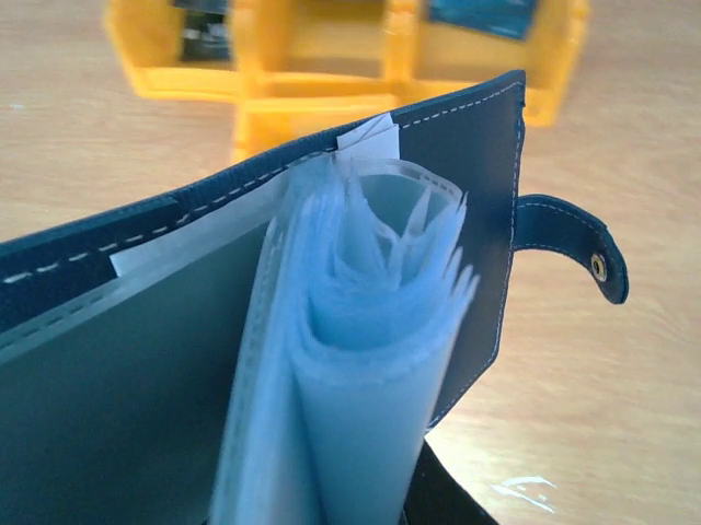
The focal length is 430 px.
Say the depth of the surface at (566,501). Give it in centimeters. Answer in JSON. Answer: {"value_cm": 33.4}
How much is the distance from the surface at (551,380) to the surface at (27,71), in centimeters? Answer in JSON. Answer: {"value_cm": 59.6}
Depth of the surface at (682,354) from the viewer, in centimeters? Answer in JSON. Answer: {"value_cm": 32.4}
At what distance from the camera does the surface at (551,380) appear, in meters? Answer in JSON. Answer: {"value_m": 0.341}
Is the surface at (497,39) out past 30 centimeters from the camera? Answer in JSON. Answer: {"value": true}
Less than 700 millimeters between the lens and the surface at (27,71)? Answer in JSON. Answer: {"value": true}
